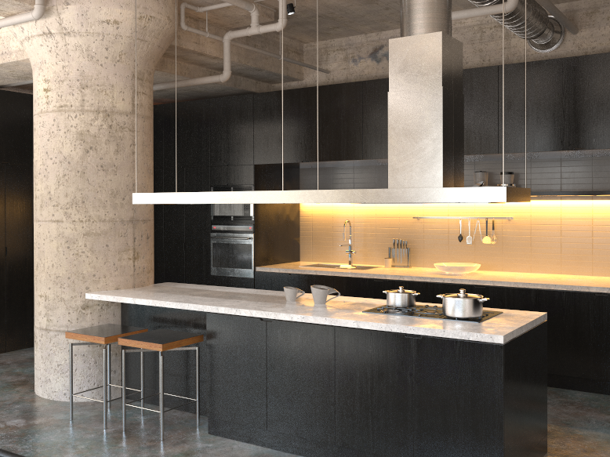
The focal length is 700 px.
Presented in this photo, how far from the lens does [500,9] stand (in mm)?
5399

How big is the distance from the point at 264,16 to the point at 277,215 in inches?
99.9

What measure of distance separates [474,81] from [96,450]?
186 inches

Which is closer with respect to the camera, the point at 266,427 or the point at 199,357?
the point at 266,427

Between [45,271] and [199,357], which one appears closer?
[199,357]

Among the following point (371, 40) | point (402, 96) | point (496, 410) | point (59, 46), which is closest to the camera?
point (496, 410)

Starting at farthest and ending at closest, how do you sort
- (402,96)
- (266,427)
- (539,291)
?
(539,291) → (266,427) → (402,96)

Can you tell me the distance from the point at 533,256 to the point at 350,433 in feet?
12.7

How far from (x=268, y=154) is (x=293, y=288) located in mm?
3070

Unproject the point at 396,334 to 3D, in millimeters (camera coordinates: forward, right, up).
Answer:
(4299, 558, -647)

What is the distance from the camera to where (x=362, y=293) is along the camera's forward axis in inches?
296

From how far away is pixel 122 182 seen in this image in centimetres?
605

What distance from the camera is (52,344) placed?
600cm

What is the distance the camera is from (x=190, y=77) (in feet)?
26.0

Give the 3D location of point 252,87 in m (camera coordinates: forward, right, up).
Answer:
(8.95, -0.68, 1.83)

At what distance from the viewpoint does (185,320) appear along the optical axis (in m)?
5.67

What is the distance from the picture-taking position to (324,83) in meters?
8.88

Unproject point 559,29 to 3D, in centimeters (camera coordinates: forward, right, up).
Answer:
(724, 264, 207)

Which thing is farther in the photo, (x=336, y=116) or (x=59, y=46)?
(x=336, y=116)

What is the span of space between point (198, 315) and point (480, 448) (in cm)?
248

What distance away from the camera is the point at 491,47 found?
304 inches

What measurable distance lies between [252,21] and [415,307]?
3314 mm

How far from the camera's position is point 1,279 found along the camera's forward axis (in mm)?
7865
